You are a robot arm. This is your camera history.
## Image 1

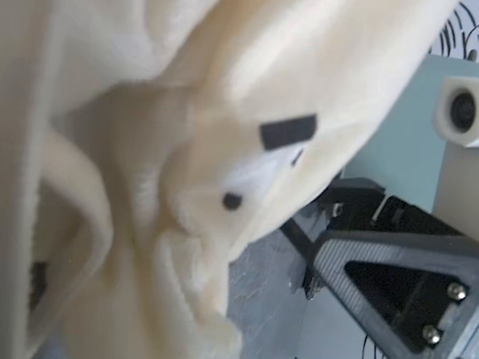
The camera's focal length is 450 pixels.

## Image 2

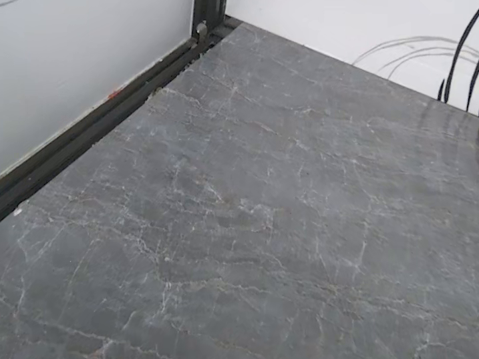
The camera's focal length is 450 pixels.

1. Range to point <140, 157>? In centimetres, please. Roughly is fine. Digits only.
33
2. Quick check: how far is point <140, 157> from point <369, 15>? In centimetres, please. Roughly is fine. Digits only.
28
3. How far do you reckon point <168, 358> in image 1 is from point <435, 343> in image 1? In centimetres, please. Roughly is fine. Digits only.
14
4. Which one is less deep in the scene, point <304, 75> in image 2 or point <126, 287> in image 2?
point <126, 287> in image 2
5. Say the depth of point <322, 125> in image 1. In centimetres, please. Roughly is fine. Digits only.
10
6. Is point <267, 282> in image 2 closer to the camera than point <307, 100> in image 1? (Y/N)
N
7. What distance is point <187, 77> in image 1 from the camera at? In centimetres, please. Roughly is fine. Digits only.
9
